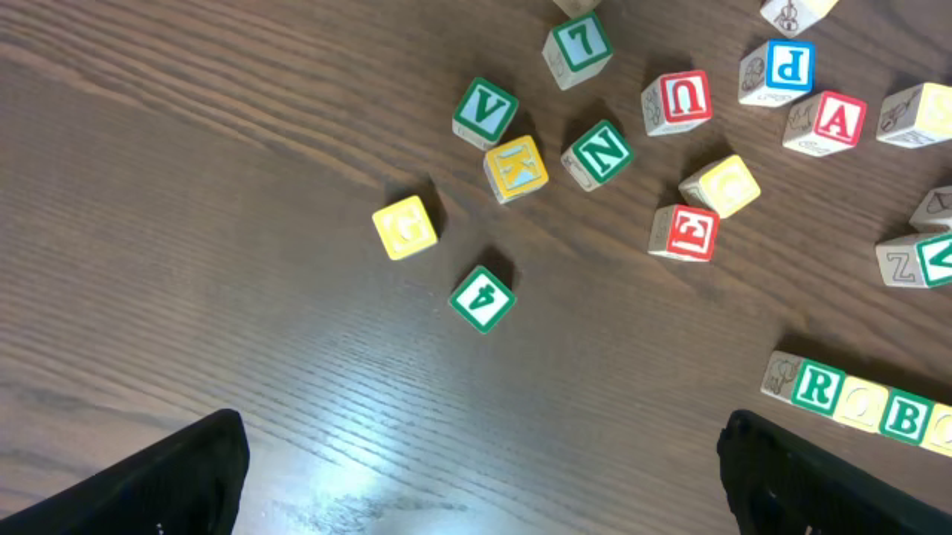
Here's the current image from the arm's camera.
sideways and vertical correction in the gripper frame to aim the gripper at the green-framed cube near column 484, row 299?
Right by 0.3 centimetres, down by 7.1 centimetres
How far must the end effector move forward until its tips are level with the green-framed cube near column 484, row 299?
18.0 centimetres
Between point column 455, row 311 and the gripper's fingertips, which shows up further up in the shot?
Point column 455, row 311
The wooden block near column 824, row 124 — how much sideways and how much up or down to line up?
Right by 21.4 centimetres, up by 2.2 centimetres
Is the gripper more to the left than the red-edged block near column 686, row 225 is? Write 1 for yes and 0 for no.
1
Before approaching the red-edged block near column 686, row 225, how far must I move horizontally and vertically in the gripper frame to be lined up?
Right by 12.6 centimetres, down by 3.3 centimetres
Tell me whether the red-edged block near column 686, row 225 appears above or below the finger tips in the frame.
Above
